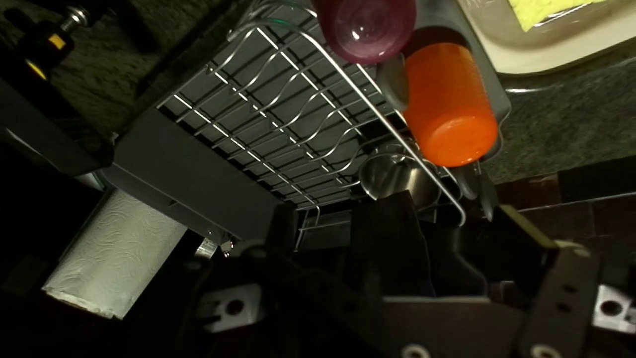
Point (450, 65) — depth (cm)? 28.6
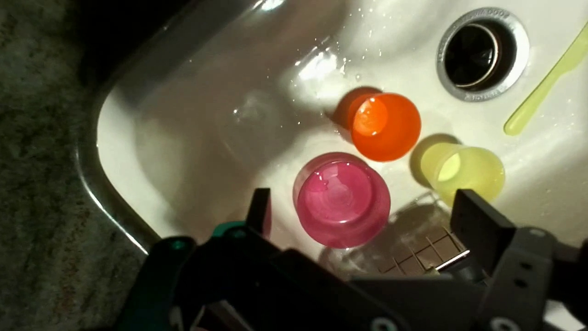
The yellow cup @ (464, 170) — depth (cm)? 43.4
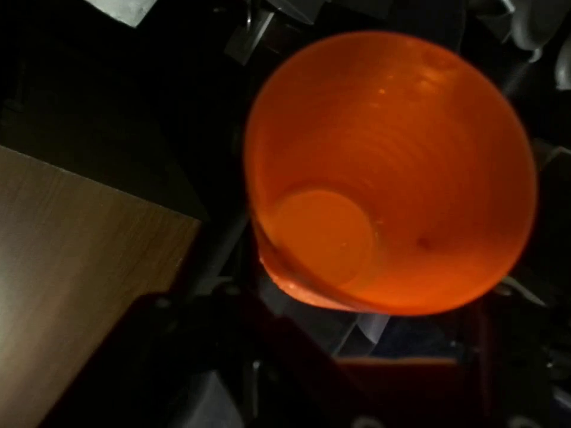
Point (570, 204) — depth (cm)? 37.9
